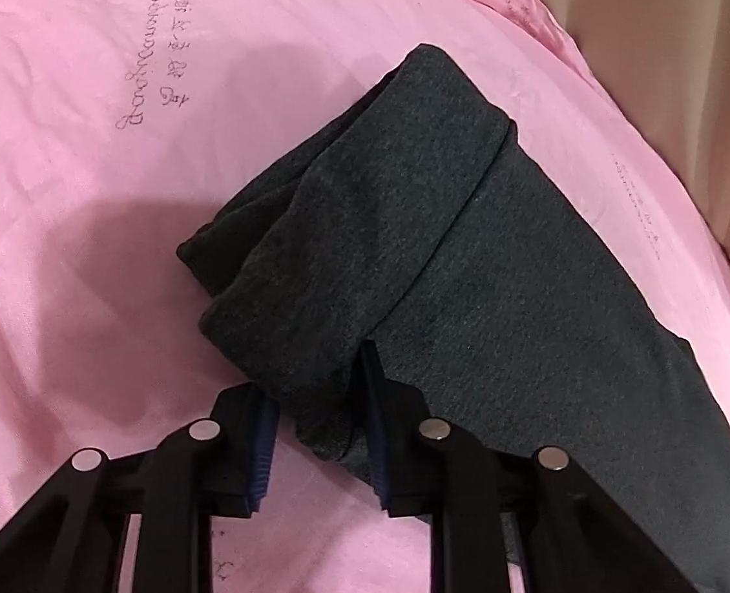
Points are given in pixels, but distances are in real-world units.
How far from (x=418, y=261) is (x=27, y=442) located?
0.134 metres

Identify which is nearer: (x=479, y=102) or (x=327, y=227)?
(x=327, y=227)

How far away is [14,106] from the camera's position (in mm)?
96

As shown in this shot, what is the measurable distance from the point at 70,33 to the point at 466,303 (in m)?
0.215

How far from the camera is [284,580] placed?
0.095 meters

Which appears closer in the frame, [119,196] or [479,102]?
[119,196]

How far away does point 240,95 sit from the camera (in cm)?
14.5

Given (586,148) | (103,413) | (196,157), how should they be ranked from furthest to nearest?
(586,148)
(196,157)
(103,413)

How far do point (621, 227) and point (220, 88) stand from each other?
0.314 metres

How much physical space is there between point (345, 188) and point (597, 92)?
0.419m

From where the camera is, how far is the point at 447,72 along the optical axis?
0.130 meters

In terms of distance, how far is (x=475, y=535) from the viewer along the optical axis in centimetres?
5.6

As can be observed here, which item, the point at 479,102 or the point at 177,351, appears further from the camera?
the point at 479,102

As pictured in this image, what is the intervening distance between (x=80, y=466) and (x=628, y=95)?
0.524 m

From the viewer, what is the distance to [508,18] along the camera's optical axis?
0.348 meters

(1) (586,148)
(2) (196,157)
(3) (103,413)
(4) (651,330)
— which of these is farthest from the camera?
(1) (586,148)

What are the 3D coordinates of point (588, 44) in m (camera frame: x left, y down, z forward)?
(-0.266, -0.268, 0.327)

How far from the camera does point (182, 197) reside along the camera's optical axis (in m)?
0.119

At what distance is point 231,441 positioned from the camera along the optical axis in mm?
77

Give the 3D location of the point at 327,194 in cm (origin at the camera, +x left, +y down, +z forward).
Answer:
(1.0, -2.9, 10.9)

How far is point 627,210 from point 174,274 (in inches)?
14.34

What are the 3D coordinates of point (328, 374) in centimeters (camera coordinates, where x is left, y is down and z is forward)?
(1.0, 2.2, 10.9)

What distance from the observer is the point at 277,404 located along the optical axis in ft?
0.338
